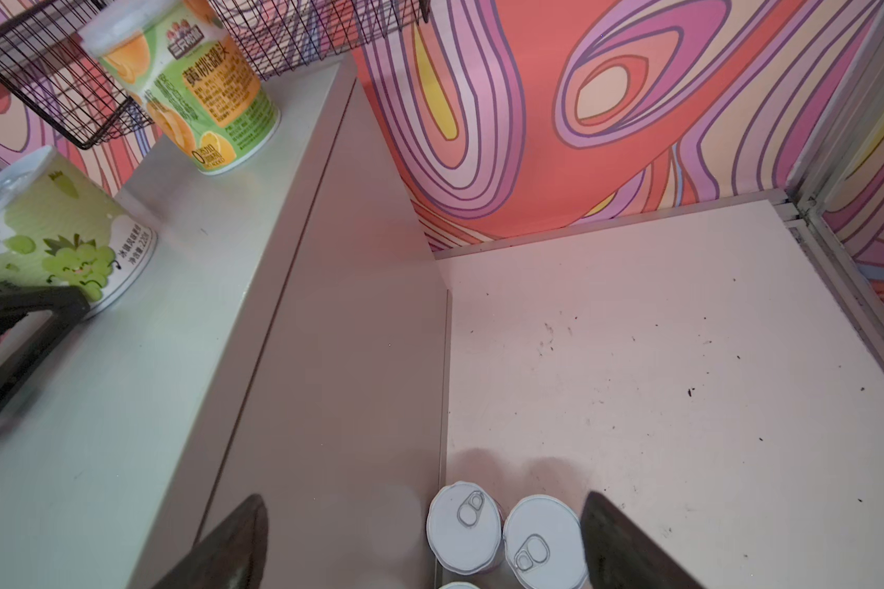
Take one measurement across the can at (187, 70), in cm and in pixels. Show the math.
Actual size ≈ 6.9 cm
Endpoints: (145, 111), (228, 33)
Size in the image = √((228 - 145)² + (111 - 33)²) = 114 px
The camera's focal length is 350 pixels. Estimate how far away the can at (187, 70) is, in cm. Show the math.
Depth = focal length · actual size / size in the image = 350 · 6.9 / 114 = 21.2 cm
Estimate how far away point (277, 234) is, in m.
0.19
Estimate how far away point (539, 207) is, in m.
0.57
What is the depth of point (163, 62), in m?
0.20
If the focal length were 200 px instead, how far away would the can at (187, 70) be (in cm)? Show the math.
Depth = focal length · actual size / size in the image = 200 · 6.9 / 114 = 12.1 cm
